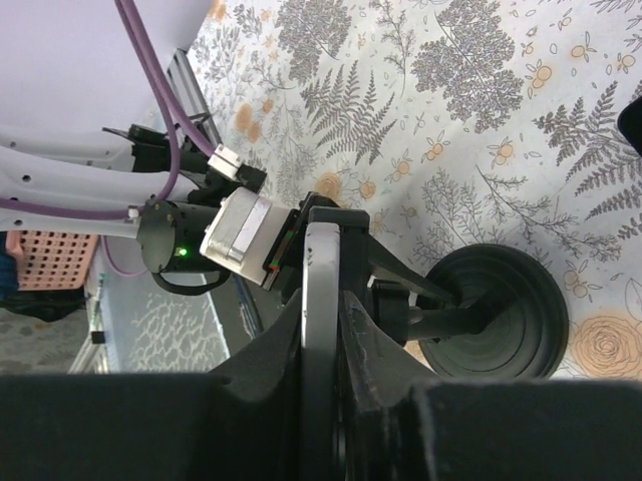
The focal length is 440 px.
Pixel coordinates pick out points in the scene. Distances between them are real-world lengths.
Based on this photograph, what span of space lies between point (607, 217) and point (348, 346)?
0.836ft

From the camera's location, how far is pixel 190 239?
0.320 metres

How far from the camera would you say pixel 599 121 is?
28.2cm

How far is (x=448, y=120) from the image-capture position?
366mm

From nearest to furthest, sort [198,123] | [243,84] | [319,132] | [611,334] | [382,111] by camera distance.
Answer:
[611,334] → [382,111] → [319,132] → [243,84] → [198,123]

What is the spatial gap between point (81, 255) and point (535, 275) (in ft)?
3.183

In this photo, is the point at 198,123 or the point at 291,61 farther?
the point at 198,123

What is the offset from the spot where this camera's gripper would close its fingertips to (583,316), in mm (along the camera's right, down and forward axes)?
(168, 29, 126)

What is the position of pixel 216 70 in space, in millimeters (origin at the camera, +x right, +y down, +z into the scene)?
(-164, -266, 683)

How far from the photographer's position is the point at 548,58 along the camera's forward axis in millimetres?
312

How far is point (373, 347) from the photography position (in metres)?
0.092

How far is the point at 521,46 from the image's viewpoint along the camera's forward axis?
0.328 meters

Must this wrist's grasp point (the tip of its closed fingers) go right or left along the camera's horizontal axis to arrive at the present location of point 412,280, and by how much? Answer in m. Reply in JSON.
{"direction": "right", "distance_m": 0.064}

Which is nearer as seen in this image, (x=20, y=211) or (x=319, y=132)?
(x=20, y=211)

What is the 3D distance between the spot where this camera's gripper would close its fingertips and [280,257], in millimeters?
147

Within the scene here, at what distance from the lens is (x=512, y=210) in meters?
0.318

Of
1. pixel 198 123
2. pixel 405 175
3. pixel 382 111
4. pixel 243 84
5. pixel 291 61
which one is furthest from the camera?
pixel 198 123

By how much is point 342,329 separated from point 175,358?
0.615 m

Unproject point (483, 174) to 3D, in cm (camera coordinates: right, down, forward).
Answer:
(12.7, -5.1, 33.8)

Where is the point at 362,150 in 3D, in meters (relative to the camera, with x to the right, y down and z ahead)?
(0.042, -0.090, 0.435)

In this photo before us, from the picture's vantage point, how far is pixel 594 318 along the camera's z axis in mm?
271

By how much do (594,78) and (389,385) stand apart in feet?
1.009

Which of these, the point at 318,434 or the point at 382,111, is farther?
the point at 382,111

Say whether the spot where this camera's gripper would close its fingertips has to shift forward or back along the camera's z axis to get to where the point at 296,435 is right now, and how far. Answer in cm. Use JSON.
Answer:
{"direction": "back", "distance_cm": 6.4}

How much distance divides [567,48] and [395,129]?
151mm

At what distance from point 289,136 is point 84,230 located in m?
0.259

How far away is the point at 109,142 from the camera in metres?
0.493
